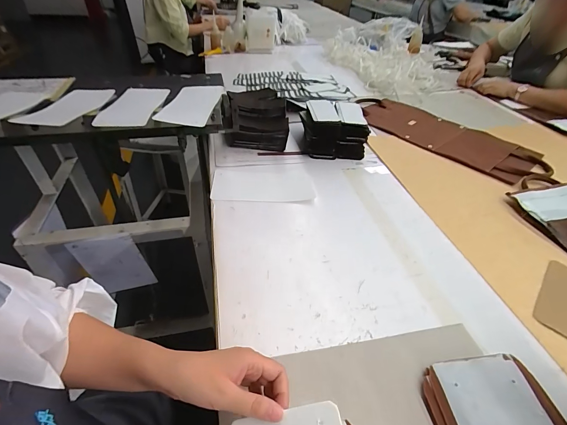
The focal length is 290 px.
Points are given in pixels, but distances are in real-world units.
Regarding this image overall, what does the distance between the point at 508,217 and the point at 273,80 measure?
3.107 feet

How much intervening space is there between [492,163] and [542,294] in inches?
15.83

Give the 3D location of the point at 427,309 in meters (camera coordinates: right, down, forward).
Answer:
(0.227, 0.153, 0.462)

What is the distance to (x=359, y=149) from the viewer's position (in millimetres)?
776

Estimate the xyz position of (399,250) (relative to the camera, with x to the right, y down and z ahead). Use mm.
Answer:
(216, 72, 549)

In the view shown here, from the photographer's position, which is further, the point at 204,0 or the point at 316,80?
the point at 204,0

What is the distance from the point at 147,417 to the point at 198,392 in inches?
10.33

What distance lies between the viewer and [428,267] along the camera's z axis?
0.527 meters

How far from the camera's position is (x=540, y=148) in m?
0.869

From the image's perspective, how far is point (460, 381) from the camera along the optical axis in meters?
0.364

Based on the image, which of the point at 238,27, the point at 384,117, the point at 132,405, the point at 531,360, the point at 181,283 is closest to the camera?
the point at 531,360

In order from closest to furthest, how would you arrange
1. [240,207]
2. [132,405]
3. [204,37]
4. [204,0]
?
[132,405]
[240,207]
[204,37]
[204,0]

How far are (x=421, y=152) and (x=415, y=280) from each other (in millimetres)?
463

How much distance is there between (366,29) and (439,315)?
163.0 cm

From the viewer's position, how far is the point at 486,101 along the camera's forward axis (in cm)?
114.0

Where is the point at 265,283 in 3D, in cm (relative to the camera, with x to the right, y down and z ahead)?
(-3.0, 11.6, 47.3)

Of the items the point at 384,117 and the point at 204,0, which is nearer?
the point at 384,117

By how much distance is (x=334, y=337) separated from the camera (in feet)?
1.365

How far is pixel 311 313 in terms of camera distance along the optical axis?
0.443m

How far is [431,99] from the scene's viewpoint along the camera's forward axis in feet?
3.794

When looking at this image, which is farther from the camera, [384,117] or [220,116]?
[384,117]

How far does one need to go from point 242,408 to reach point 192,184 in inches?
27.40

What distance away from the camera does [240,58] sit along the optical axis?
1395 mm
